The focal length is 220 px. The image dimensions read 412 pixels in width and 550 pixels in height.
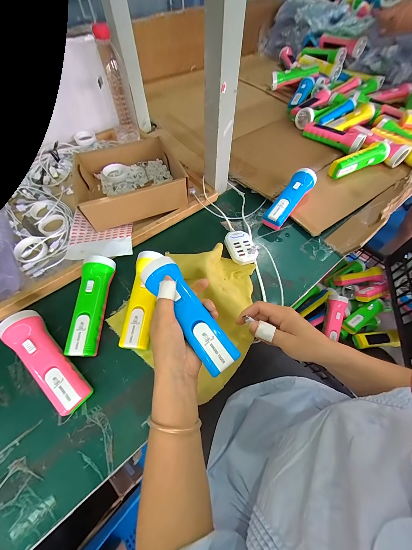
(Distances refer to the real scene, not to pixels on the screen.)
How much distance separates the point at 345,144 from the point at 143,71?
0.820 m

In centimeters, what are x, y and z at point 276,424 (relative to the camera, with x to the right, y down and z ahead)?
(11.9, 25.1, 36.9)

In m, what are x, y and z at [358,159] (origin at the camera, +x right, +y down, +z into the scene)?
(0.380, -0.288, 0.548)

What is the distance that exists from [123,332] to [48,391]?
0.116m

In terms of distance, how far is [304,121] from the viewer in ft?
2.220

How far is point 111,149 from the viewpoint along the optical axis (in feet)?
1.731

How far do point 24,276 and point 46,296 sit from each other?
5.8cm

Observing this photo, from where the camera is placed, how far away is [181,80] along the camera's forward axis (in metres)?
0.767

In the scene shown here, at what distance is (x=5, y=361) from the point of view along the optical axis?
0.337 metres

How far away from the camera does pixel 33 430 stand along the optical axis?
29.7 centimetres

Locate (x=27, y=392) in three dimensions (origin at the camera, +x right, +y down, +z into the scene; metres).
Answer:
(-0.259, 0.170, 0.319)

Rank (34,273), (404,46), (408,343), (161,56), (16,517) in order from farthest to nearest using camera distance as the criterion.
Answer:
(161,56) → (404,46) → (408,343) → (34,273) → (16,517)

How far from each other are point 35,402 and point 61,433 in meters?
0.060

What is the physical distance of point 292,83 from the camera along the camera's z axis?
816 millimetres

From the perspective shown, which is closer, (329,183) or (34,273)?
(34,273)

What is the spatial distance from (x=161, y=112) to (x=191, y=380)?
0.885 m

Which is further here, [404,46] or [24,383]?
[404,46]

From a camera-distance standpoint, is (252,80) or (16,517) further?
(252,80)

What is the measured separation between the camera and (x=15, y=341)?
0.314m

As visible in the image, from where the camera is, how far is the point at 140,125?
62.9cm

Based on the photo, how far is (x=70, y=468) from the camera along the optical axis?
0.916 ft

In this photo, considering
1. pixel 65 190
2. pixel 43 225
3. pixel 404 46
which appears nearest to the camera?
pixel 43 225

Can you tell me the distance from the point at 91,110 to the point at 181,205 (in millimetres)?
404
